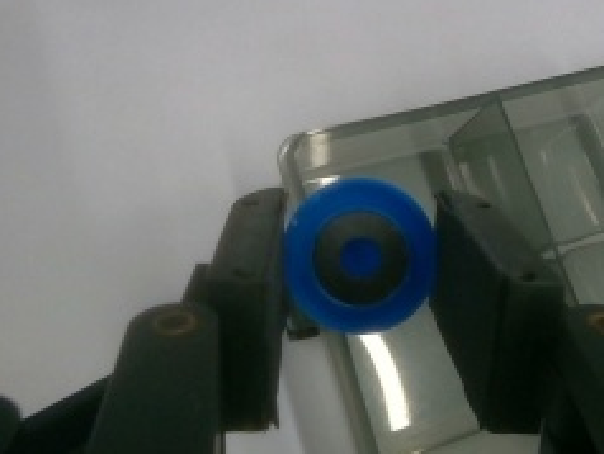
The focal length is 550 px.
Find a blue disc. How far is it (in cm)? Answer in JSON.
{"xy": [351, 196], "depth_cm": 8.5}
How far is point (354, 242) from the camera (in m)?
0.085
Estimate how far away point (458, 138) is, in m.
0.187
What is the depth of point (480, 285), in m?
0.074
